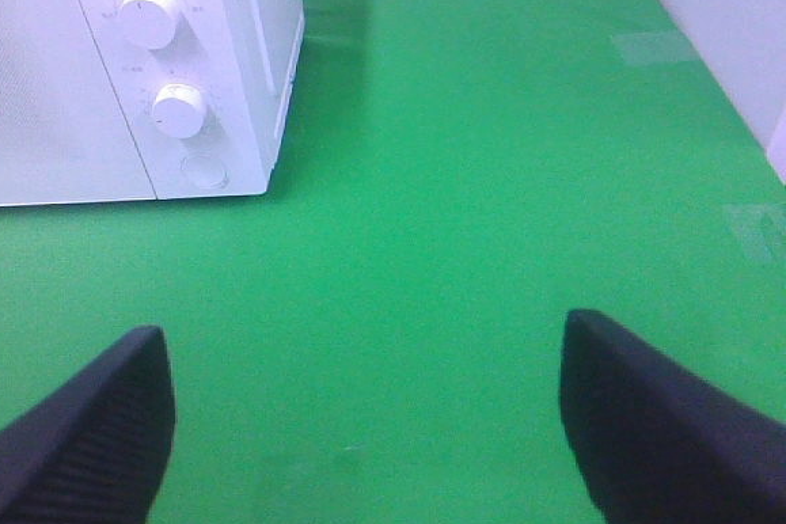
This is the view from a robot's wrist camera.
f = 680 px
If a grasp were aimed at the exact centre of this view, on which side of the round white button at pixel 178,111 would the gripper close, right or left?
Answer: Right
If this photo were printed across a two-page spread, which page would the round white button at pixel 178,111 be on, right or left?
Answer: Left
